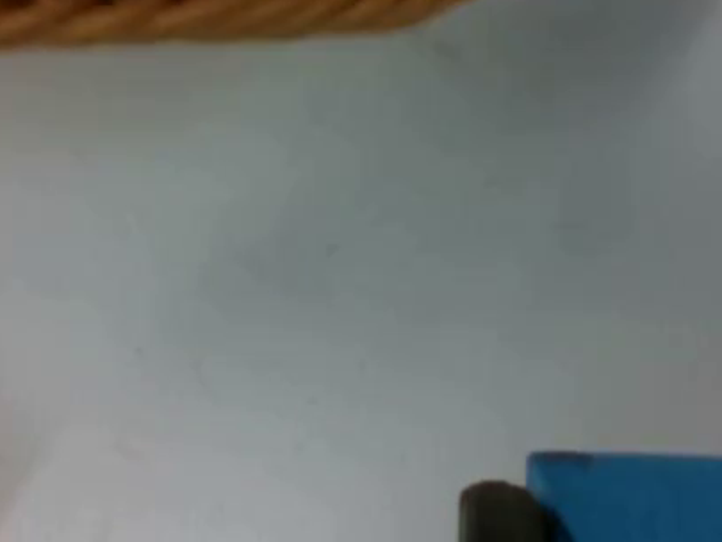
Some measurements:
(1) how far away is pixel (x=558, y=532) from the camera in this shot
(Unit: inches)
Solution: It's roughly 3.9in from the lens.
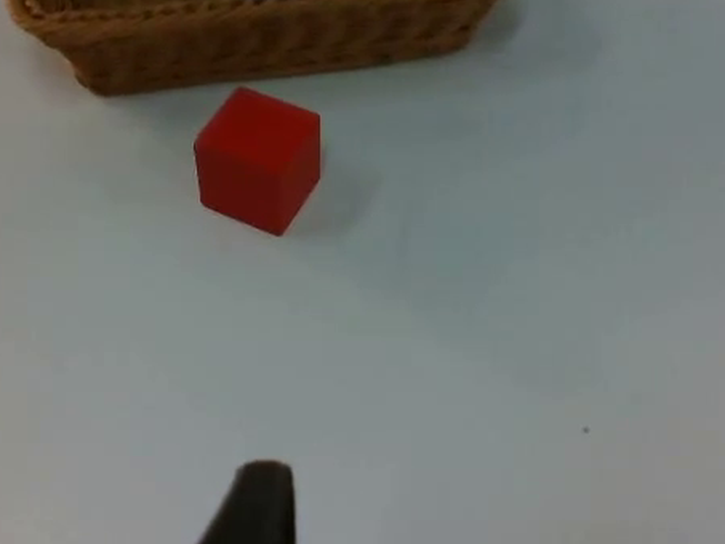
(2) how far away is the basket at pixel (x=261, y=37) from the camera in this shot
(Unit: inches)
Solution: It's roughly 21.4in from the lens.
